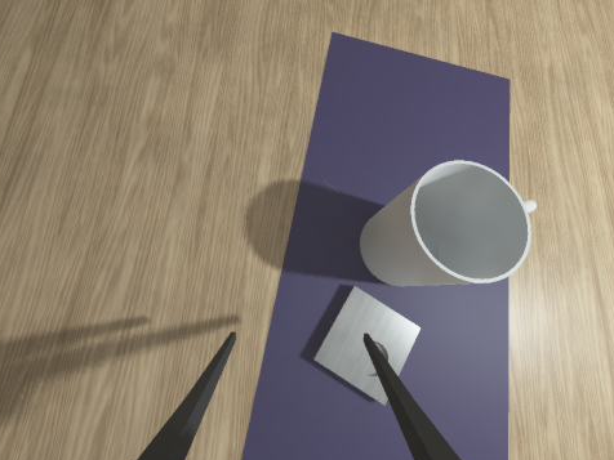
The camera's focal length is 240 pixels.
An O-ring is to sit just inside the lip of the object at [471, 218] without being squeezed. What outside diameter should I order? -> 0.077m.
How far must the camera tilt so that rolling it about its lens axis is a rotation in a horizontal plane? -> 18 deg.
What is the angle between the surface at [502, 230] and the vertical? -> 1 deg.
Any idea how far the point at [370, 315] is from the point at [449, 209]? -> 0.115m.
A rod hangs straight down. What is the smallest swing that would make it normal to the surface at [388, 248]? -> 89 deg.
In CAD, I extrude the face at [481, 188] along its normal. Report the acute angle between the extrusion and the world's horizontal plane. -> 1 deg.
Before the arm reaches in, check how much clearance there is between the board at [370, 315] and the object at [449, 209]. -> 0.020m.
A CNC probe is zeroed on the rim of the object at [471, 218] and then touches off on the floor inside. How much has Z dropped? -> 0.081m.
